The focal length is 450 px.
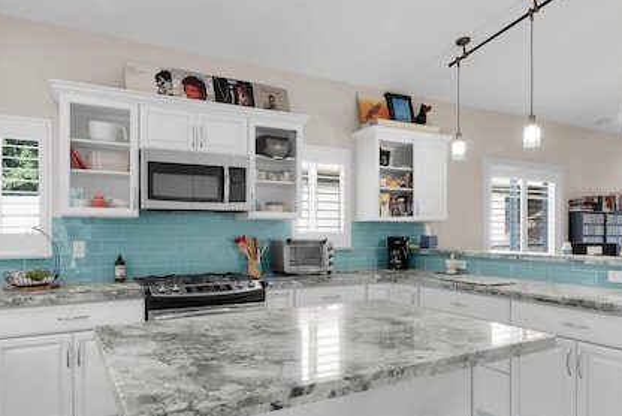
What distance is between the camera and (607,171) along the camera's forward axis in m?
6.29

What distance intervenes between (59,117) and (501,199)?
15.1 feet

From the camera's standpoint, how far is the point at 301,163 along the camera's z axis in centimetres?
375

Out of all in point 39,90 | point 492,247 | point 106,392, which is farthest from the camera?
point 492,247

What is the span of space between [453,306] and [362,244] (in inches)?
52.6

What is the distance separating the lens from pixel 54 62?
3181mm

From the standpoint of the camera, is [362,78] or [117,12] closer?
[117,12]

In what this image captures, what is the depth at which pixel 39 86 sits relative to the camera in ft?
10.2

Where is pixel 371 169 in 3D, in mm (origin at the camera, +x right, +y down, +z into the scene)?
(565, -349, 4211)

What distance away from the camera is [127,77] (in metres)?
3.25

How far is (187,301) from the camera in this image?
2800 mm

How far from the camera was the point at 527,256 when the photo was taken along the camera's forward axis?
3.40 metres

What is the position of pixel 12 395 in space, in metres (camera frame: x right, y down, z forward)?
(-1.66, 1.05, 2.42)

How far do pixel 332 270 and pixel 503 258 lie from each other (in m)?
1.40

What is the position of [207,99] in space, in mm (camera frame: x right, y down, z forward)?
(-816, -842, 3542)

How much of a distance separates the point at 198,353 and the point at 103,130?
239 centimetres

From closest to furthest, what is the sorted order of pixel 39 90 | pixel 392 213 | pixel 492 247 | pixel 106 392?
pixel 106 392
pixel 39 90
pixel 392 213
pixel 492 247

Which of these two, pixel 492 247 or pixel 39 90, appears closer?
pixel 39 90

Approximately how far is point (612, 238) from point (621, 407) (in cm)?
445

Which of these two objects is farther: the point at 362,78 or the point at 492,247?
the point at 492,247

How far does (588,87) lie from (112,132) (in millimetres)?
4579

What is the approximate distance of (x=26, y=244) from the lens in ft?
9.79

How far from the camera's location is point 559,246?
568cm
